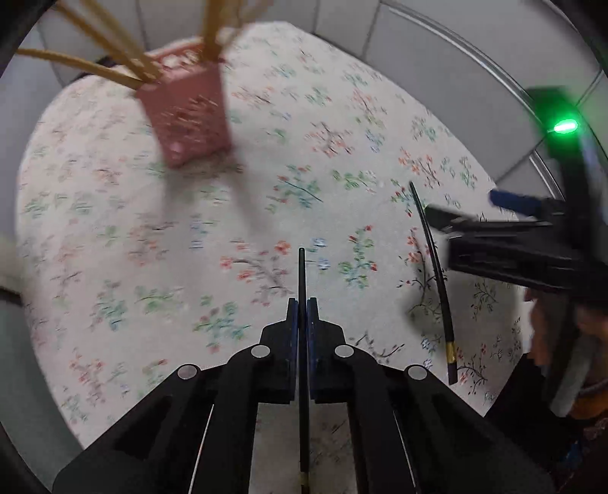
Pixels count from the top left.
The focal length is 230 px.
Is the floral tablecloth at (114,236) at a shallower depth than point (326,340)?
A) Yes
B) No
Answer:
B) No
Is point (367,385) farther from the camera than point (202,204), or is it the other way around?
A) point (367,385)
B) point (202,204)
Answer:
B) point (202,204)
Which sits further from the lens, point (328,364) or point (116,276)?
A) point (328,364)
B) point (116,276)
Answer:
B) point (116,276)
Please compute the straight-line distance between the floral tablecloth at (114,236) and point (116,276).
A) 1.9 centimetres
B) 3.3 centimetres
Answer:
B) 3.3 centimetres
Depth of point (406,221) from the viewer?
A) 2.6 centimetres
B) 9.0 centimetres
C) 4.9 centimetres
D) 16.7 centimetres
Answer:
D) 16.7 centimetres
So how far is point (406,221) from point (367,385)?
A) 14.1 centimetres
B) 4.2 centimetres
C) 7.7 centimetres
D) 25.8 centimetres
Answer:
A) 14.1 centimetres
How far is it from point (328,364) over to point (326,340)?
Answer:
1.3 centimetres.
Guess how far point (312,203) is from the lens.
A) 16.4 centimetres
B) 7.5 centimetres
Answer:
A) 16.4 centimetres
